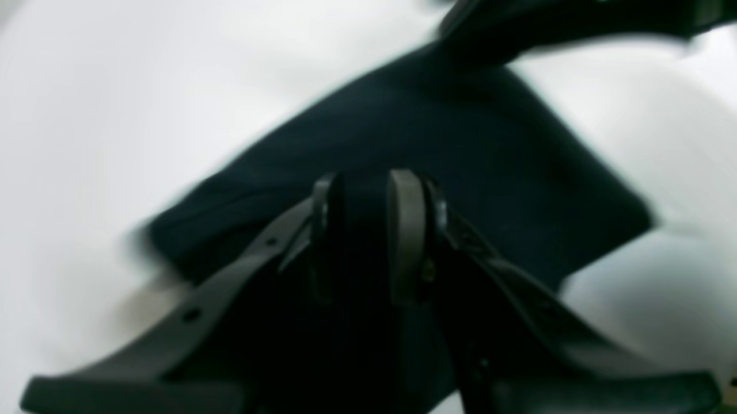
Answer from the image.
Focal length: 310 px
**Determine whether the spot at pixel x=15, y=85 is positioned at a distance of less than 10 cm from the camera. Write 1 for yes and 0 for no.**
0

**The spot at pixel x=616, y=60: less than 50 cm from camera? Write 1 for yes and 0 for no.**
1

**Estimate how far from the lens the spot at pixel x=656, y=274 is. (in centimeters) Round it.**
roughly 19 cm

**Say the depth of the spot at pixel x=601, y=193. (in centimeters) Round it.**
roughly 20 cm

